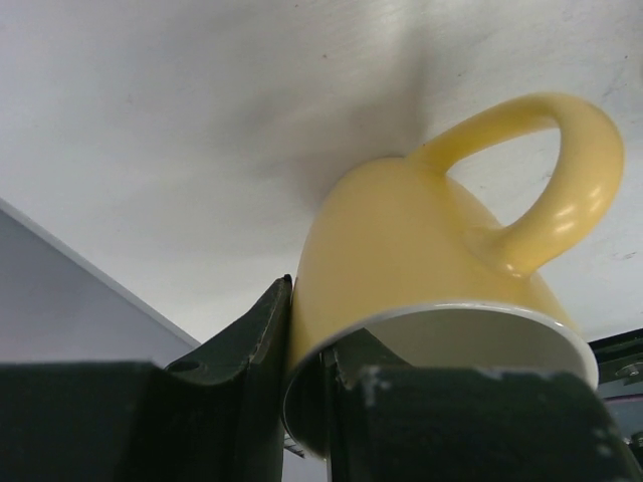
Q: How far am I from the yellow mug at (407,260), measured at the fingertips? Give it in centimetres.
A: about 6.1cm
